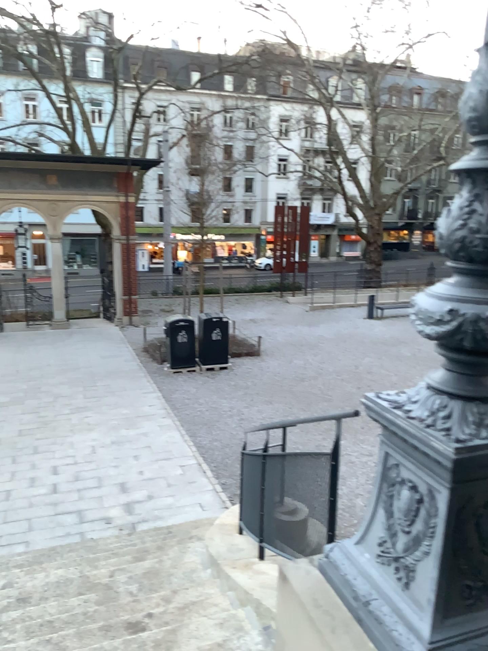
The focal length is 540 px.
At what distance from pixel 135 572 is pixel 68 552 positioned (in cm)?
121

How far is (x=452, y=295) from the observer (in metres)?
1.58

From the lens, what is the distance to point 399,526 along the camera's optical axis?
1.82 meters

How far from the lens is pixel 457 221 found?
1590 mm

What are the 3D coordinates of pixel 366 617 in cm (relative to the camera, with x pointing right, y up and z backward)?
(41, -101, -181)

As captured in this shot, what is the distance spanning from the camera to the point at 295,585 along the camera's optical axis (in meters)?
2.08

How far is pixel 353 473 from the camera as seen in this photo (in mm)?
3434

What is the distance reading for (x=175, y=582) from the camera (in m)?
3.67

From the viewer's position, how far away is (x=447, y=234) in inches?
62.6

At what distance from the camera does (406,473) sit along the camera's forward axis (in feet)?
5.77

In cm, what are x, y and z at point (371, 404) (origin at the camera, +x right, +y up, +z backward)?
(45, -30, -190)

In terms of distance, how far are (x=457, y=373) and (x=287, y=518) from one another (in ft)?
6.09

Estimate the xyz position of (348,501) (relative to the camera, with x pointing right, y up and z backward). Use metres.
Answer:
(0.57, -0.99, -2.90)

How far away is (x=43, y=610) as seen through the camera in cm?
334

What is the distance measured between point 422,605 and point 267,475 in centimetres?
201
